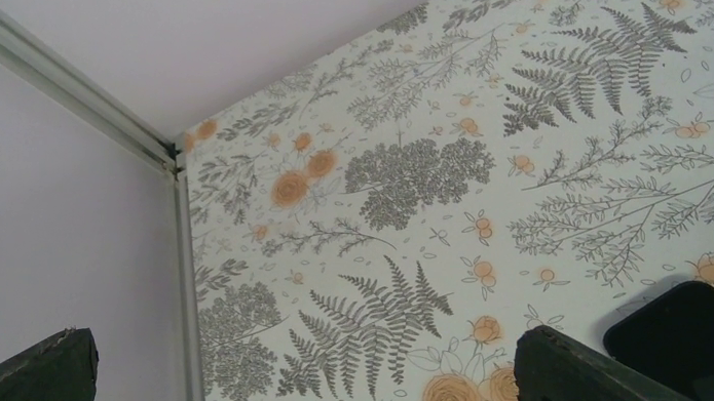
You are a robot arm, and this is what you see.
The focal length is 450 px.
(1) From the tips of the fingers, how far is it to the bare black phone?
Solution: 0.281 m.
